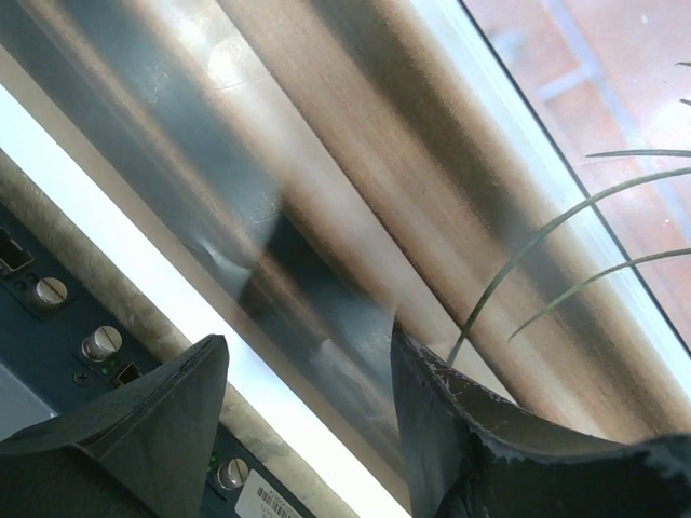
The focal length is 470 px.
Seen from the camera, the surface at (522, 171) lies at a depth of 124 millimetres.
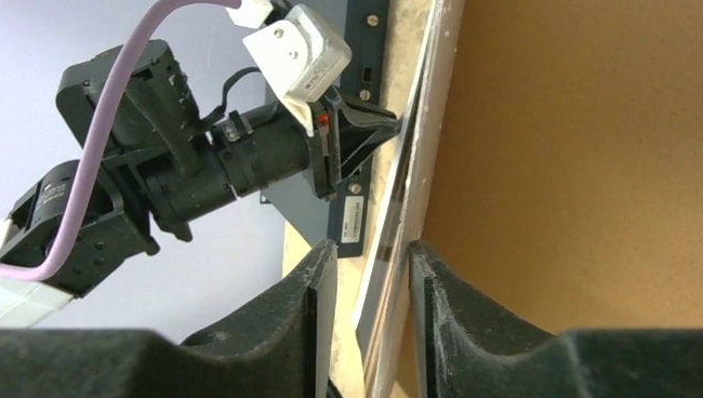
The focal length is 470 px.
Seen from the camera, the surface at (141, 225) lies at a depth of 320 millimetres.
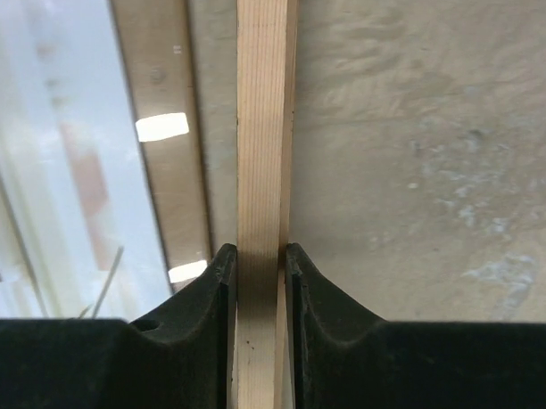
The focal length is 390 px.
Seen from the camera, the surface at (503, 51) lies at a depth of 143 millimetres.
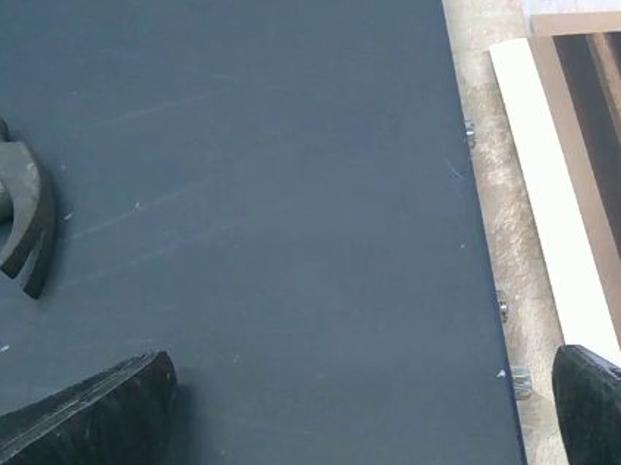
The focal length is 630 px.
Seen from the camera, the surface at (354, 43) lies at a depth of 217 millimetres.
